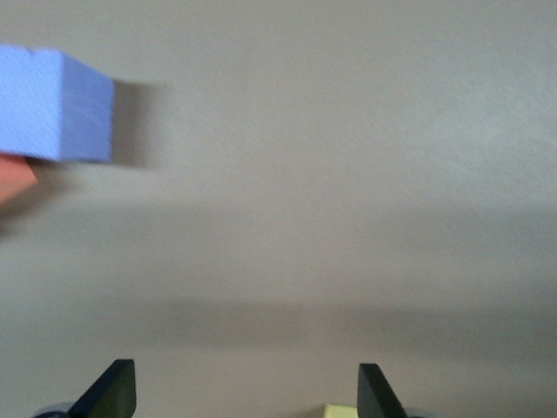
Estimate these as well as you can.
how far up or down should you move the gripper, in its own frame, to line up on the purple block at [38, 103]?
13.5 centimeters up
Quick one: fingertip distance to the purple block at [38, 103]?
19.3 centimeters
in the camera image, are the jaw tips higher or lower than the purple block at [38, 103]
lower
